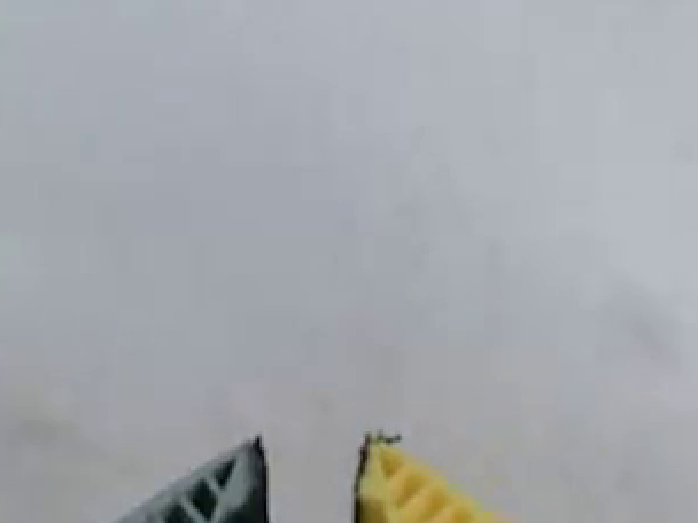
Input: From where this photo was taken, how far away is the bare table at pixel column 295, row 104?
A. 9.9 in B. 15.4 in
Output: A. 9.9 in
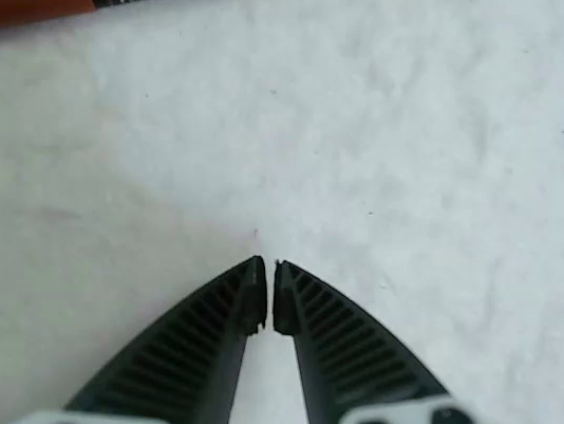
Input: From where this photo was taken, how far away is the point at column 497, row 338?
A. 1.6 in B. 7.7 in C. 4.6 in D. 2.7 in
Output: B. 7.7 in
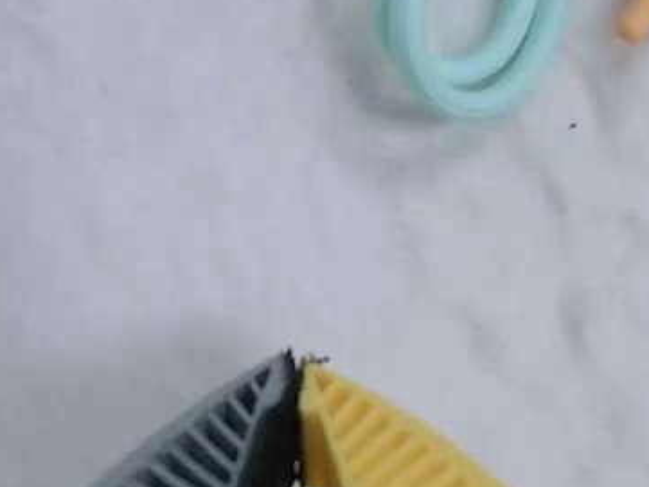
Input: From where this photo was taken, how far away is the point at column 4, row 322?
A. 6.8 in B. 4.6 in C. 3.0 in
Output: A. 6.8 in
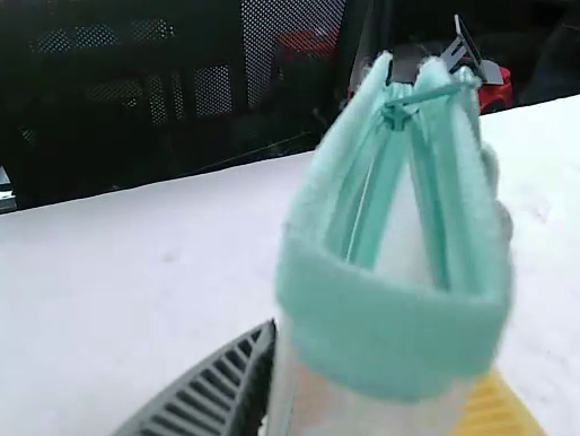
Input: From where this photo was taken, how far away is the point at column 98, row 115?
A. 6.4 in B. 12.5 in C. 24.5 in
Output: C. 24.5 in
